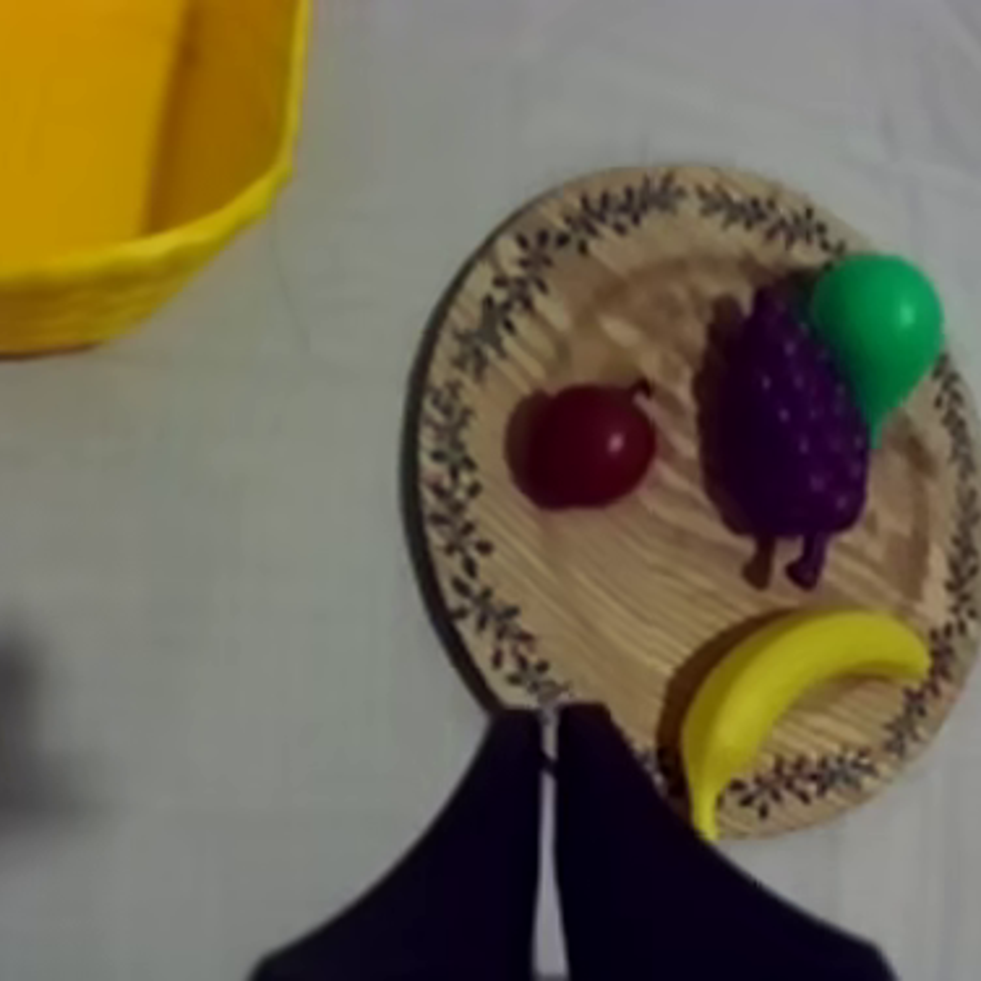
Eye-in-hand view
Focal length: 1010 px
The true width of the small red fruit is 5.5 centimetres.
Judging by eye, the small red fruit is 39.6 centimetres from the camera.
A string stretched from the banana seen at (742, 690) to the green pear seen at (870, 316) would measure 18.1 centimetres.
